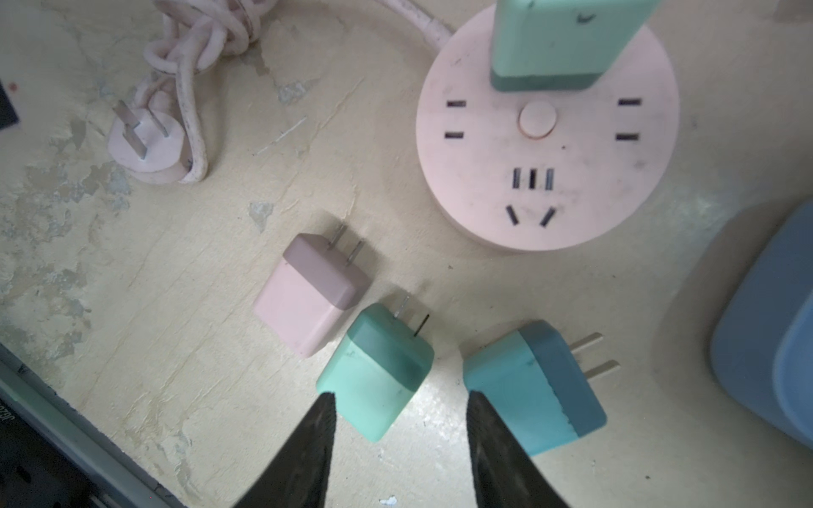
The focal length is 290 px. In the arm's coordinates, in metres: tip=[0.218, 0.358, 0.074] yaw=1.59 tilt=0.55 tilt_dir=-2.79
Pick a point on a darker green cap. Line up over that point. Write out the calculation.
Darker green cap: pixel (392, 349)
Where the gripper would land: (413, 376)
Gap right in the image ≈ -0.009 m
Gap up in the image ≈ 0.010 m
Image right, in the arm's axes = (cos(yaw), sin(yaw)) = (cos(1.59), sin(1.59)) = (-0.019, 1.000)
Image up, in the arm's axes = (-sin(yaw), cos(yaw)) = (-1.000, -0.019)
Move = gap right * image right + gap up * image up = -0.009 * (-0.019, 1.000) + 0.010 * (-1.000, -0.019) = (-0.010, -0.009) m
Target = tip + move = (0.218, 0.358) + (-0.010, -0.009) = (0.208, 0.349) m
Distance to move = sqrt((-0.010)^2 + (-0.009)^2) = 0.013 m
Already lined up (within 0.02 m)? 0.013 < 0.02, so yes
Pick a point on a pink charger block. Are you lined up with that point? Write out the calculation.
Pink charger block: pixel (308, 294)
Where the gripper would land: (413, 376)
Gap right in the image ≈ -0.049 m
Gap up in the image ≈ 0.033 m
Image right, in the arm's axes = (cos(yaw), sin(yaw)) = (cos(1.59), sin(1.59)) = (-0.019, 1.000)
Image up, in the arm's axes = (-sin(yaw), cos(yaw)) = (-1.000, -0.019)
Move = gap right * image right + gap up * image up = -0.049 * (-0.019, 1.000) + 0.033 * (-1.000, -0.019) = (-0.032, -0.050) m
Target = tip + move = (0.218, 0.358) + (-0.032, -0.050) = (0.186, 0.308) m
Distance to move = sqrt((-0.032)^2 + (-0.050)^2) = 0.059 m
Lined up (within 0.02 m)? 0.059 >= 0.02, so no
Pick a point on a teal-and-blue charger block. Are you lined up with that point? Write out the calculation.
Teal-and-blue charger block: pixel (537, 387)
Where the gripper would land: (413, 376)
Gap right in the image ≈ 0.051 m
Gap up in the image ≈ -0.001 m
Image right, in the arm's axes = (cos(yaw), sin(yaw)) = (cos(1.59), sin(1.59)) = (-0.019, 1.000)
Image up, in the arm's axes = (-sin(yaw), cos(yaw)) = (-1.000, -0.019)
Move = gap right * image right + gap up * image up = 0.051 * (-0.019, 1.000) + (-0.001) * (-1.000, -0.019) = (0.000, 0.051) m
Target = tip + move = (0.218, 0.358) + (0.000, 0.051) = (0.218, 0.409) m
Distance to move = sqrt(0.000^2 + 0.051^2) = 0.051 m
Lined up (within 0.02 m)? 0.051 >= 0.02, so no
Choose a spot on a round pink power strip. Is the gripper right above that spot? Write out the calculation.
Round pink power strip: pixel (549, 154)
Where the gripper would land: (413, 376)
Gap right in the image ≈ 0.058 m
Gap up in the image ≈ 0.088 m
Image right, in the arm's axes = (cos(yaw), sin(yaw)) = (cos(1.59), sin(1.59)) = (-0.019, 1.000)
Image up, in the arm's axes = (-sin(yaw), cos(yaw)) = (-1.000, -0.019)
Move = gap right * image right + gap up * image up = 0.058 * (-0.019, 1.000) + 0.088 * (-1.000, -0.019) = (-0.089, 0.056) m
Target = tip + move = (0.218, 0.358) + (-0.089, 0.056) = (0.129, 0.414) m
Distance to move = sqrt((-0.089)^2 + 0.056^2) = 0.105 m
Lined up (within 0.02 m)? 0.105 >= 0.02, so no
